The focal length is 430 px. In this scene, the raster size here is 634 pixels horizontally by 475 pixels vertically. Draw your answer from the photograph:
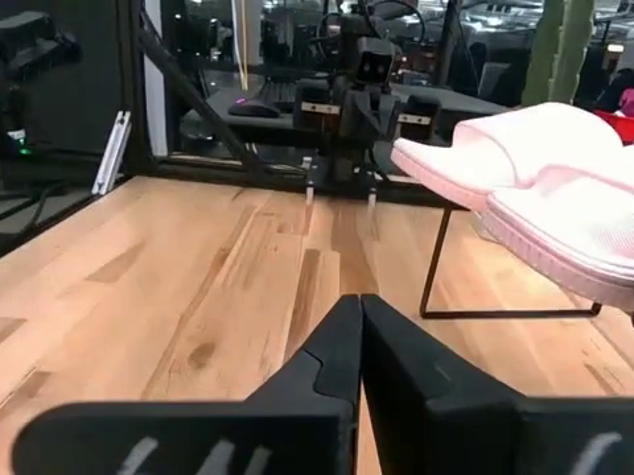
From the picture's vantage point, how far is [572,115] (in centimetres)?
28.6

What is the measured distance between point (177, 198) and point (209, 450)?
0.672 metres

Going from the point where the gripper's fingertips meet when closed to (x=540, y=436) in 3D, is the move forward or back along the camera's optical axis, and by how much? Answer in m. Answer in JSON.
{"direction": "back", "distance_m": 0.074}

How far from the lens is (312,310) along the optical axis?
420 mm

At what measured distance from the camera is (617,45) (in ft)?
11.449

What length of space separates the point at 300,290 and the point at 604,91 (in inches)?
139.17

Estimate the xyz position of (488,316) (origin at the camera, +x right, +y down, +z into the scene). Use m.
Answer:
(0.178, 0.082, 0.441)

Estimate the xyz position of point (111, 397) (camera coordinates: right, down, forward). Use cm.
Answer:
(-14.2, 11.1, 29.6)

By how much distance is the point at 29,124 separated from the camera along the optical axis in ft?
2.611

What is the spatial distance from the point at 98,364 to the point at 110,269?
0.154m

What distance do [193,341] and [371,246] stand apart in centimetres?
29.0

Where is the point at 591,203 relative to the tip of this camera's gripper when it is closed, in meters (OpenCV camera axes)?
(0.119, -0.035, 0.093)

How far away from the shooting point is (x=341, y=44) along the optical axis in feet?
1.845

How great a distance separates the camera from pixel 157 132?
29.47 inches

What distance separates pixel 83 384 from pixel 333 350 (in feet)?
0.980

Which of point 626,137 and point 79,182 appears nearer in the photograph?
point 79,182

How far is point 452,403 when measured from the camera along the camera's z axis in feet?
0.184

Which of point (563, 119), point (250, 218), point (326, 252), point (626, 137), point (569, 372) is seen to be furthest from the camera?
point (626, 137)

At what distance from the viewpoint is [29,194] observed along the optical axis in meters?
0.618

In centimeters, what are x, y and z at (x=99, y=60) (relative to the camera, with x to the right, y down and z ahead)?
(-36.5, -29.8, 72.0)

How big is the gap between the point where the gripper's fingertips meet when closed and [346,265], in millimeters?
409

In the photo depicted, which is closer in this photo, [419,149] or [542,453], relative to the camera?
[542,453]

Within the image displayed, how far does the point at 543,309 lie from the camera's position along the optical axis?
1.521 ft

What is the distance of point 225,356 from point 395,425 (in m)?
0.296

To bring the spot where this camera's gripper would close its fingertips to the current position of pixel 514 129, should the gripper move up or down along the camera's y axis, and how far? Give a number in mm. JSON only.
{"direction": "up", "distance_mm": 90}

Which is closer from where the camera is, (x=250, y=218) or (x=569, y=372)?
(x=569, y=372)

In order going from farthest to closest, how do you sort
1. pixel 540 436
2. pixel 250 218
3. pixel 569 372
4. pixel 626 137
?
pixel 626 137 → pixel 250 218 → pixel 569 372 → pixel 540 436
